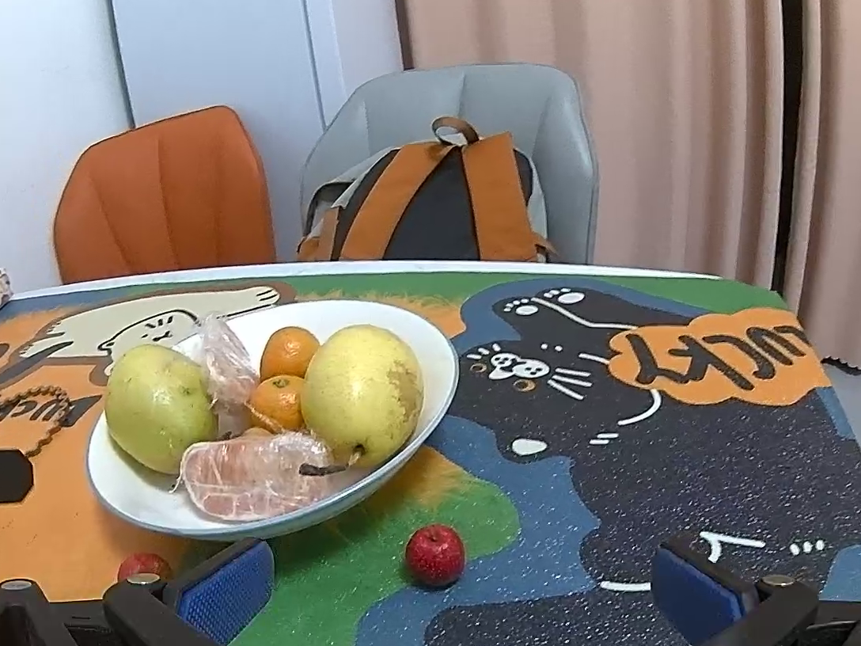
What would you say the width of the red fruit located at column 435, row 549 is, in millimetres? 24 mm
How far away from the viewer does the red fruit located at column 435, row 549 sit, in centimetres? 22.9 cm
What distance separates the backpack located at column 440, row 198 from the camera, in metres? 0.754 m
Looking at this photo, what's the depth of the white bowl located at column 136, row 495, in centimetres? 26.3 cm
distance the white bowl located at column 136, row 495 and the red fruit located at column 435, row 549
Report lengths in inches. 6.2 in
